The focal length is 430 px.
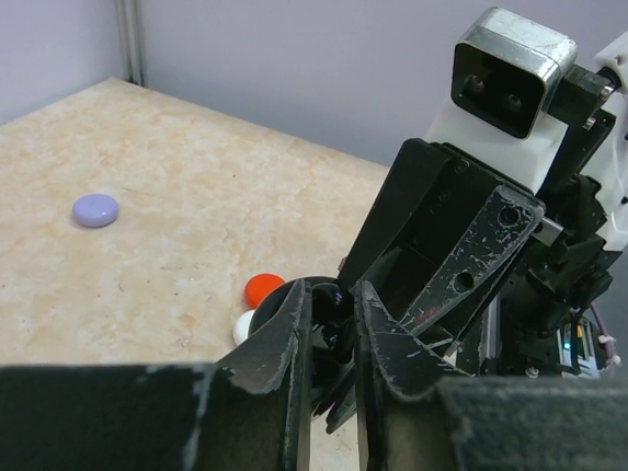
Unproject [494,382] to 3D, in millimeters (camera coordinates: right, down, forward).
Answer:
(14, 12, 33)

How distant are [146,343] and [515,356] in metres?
0.383

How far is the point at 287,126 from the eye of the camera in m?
0.819

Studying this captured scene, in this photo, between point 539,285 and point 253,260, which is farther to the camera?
point 253,260

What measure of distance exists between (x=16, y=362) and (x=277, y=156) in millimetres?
454

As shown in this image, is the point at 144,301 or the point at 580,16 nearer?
the point at 144,301

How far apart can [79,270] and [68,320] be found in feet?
0.222

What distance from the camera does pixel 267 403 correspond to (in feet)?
0.154

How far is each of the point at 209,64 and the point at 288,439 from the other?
0.839 m

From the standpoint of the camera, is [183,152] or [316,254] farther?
[183,152]

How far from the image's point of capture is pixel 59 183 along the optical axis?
57.1 centimetres

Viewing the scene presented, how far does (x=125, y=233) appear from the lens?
519mm

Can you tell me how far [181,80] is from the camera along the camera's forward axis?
84.6cm

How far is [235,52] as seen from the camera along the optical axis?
772 millimetres

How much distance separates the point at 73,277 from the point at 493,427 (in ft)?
1.658

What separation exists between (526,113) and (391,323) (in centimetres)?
12.0

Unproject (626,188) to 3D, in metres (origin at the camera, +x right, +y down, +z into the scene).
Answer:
(0.256, -0.038, 0.336)

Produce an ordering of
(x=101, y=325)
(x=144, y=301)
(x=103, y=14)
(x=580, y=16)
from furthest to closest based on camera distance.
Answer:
(x=103, y=14) > (x=580, y=16) > (x=144, y=301) > (x=101, y=325)

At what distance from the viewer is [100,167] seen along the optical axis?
609 mm

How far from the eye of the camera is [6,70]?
0.637 m

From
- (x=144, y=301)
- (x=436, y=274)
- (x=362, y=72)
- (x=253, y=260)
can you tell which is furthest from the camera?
(x=362, y=72)

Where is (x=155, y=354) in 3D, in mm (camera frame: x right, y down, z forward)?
(-149, 112, 407)

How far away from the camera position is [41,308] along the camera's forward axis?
0.426 m
